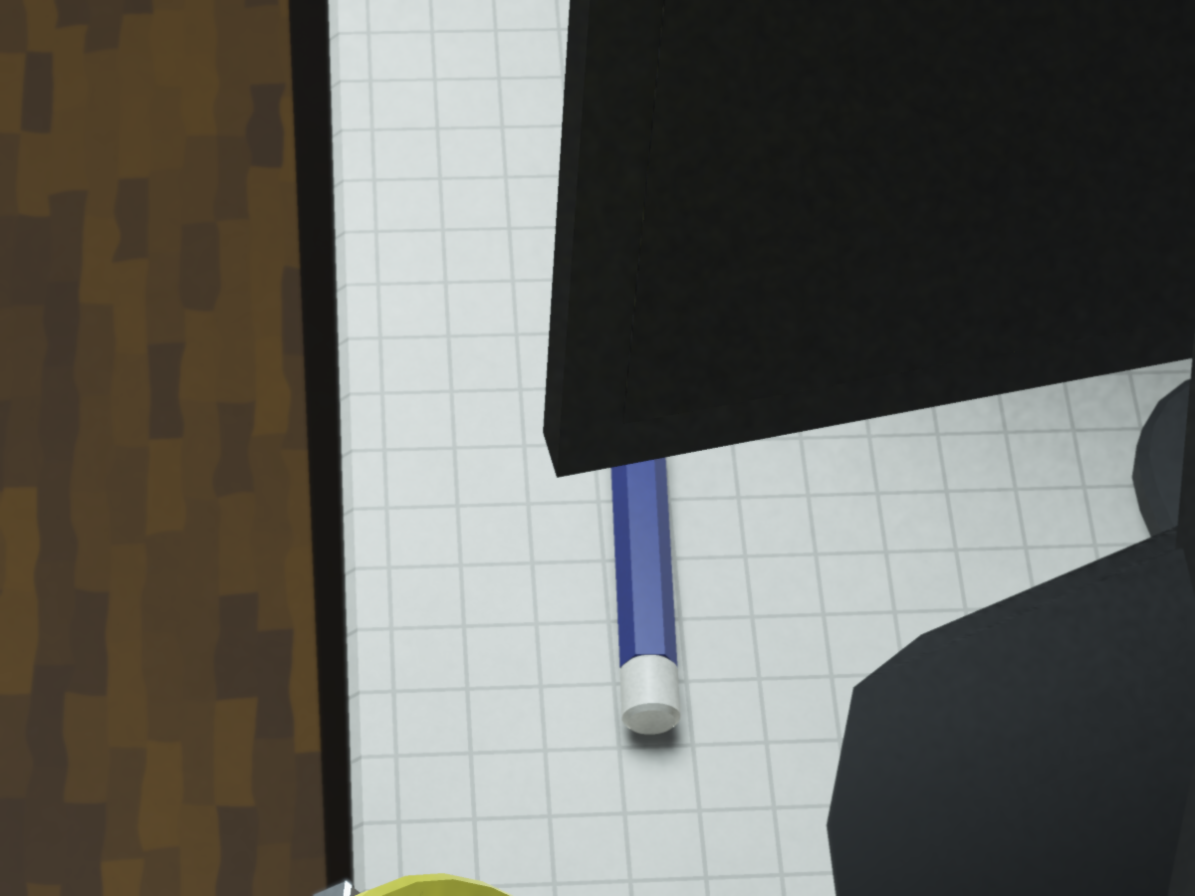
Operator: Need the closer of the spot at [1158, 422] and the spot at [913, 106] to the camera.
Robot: The spot at [913, 106] is closer.
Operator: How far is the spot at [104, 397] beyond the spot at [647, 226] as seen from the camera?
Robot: The gap is 137.2 centimetres.
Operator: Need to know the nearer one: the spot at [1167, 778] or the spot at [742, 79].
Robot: It's the spot at [1167, 778].
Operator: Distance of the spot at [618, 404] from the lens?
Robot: Somewhere near 43.7 centimetres.
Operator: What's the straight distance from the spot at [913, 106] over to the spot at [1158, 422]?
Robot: Somewhere around 24.7 centimetres.
